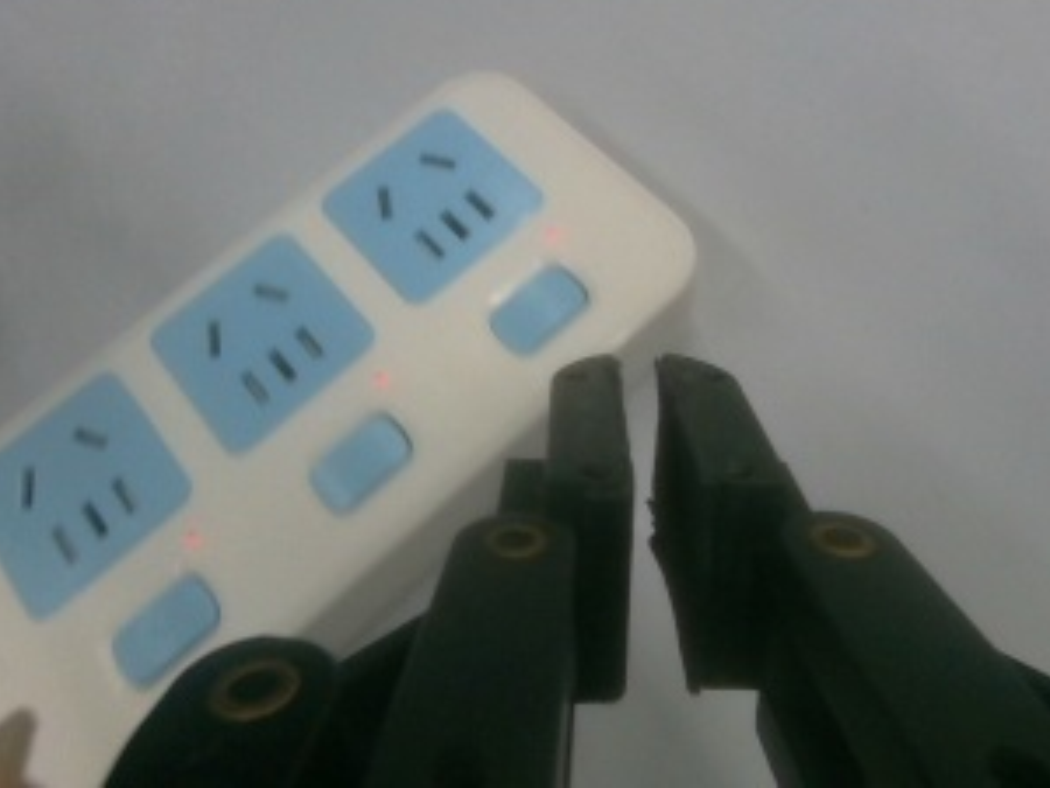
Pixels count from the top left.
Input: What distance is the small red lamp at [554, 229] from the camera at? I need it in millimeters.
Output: Around 148 millimeters.
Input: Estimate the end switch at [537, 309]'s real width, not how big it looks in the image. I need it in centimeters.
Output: roughly 1.2 centimeters
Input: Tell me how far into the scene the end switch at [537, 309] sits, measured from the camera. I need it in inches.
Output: Roughly 5.6 inches.
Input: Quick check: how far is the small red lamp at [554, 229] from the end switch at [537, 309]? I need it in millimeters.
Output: About 17 millimeters apart.
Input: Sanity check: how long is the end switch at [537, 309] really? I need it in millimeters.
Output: 18 millimeters, roughly.
